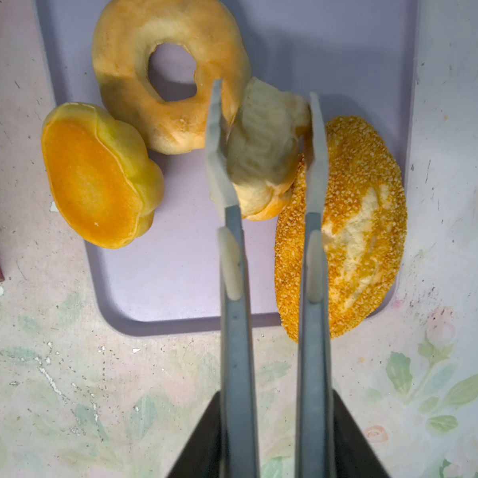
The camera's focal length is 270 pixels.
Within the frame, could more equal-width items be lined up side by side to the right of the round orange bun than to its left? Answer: yes
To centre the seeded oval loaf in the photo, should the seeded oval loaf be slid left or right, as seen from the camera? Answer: left
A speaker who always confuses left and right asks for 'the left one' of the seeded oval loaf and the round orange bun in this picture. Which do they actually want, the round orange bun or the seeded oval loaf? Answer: the seeded oval loaf
